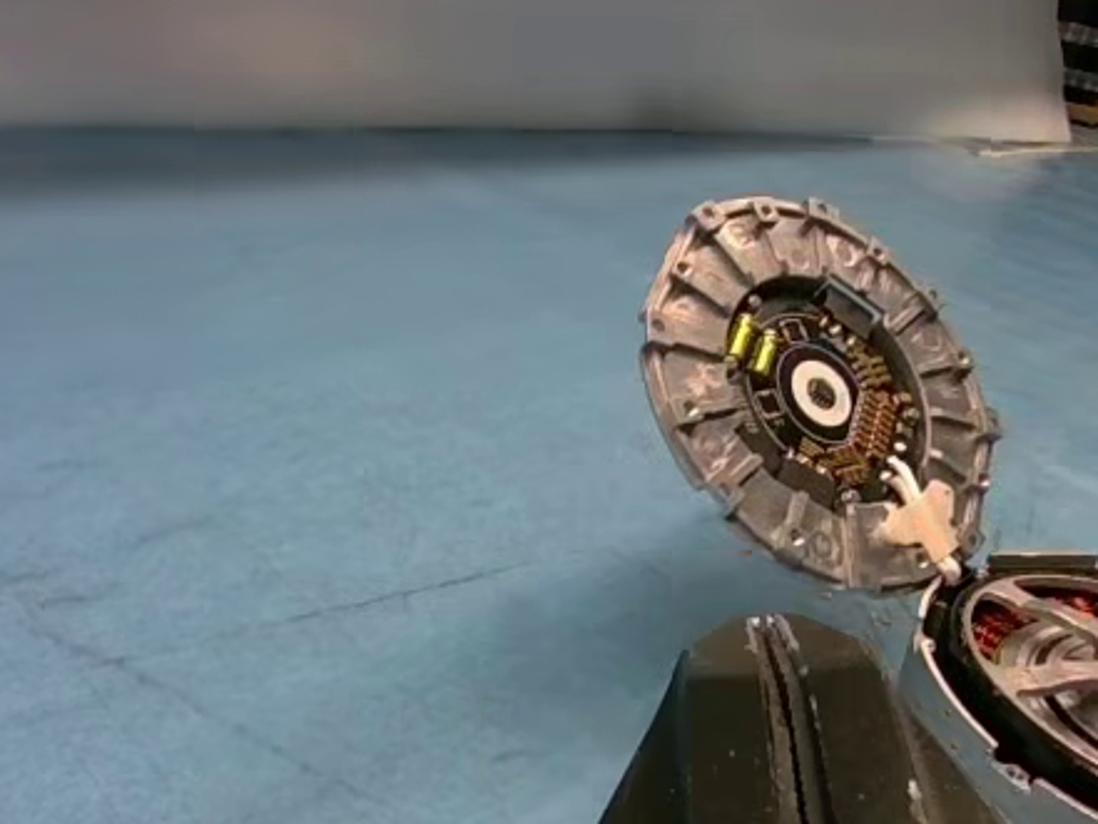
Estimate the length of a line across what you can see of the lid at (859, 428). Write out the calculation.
True span: about 8.9 cm
Edge pixels: (665, 259), (980, 534)
Span in pixels = sqrt((980 - 665)^2 + (534 - 259)^2) = 418 px
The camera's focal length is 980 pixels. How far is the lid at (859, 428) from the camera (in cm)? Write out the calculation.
Distance from the camera = focal length * true span / span in pixels = 980 * 8.9 / 418 = 20.9 cm
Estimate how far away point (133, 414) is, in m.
0.273
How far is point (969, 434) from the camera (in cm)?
22.7
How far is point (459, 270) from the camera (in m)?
0.412
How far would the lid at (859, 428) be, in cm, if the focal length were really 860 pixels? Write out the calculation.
Distance from the camera = focal length * true span / span in pixels = 860 * 8.9 / 418 = 18.3 cm
